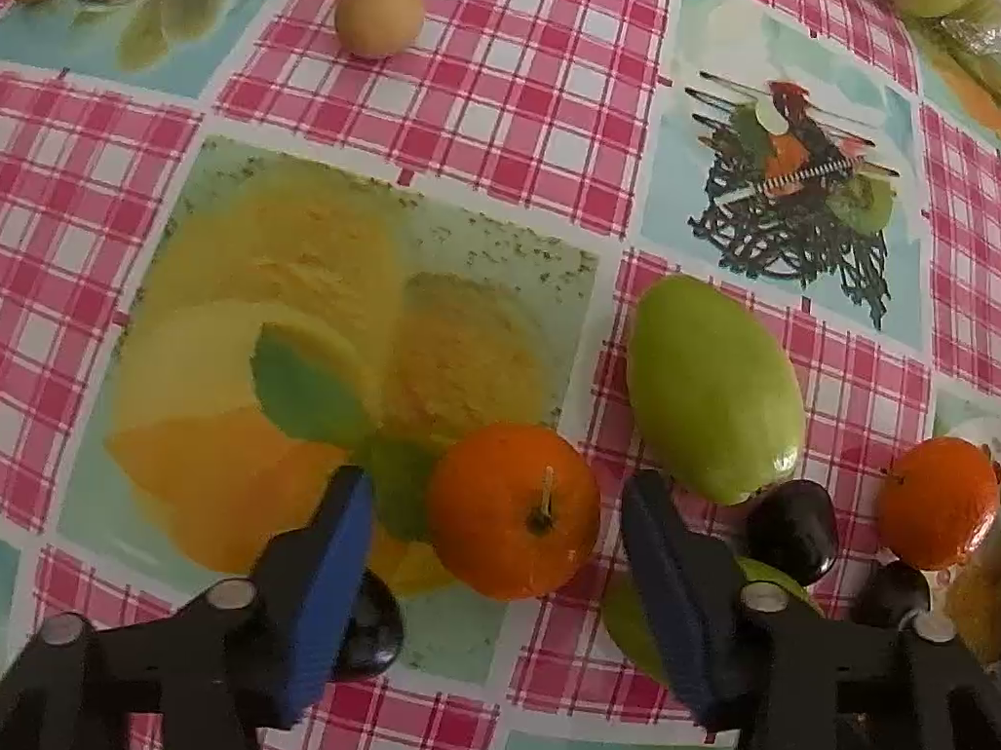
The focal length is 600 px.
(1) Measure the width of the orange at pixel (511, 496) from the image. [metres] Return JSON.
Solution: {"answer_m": 0.035}
